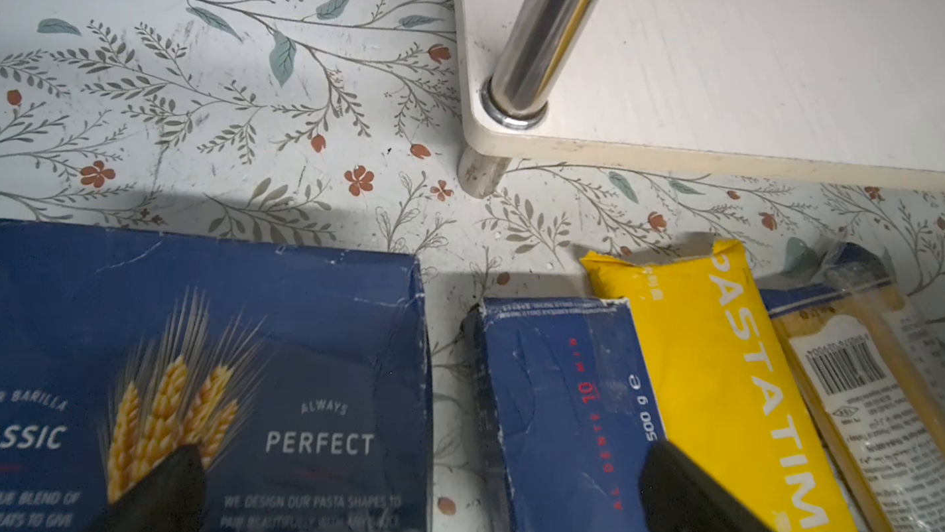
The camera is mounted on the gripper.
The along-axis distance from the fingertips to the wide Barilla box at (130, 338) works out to 4 cm.
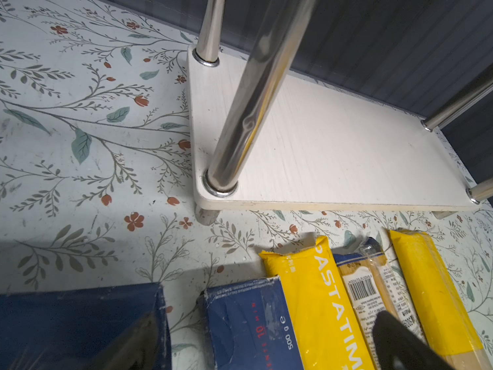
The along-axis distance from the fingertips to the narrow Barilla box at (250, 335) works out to 5 cm.
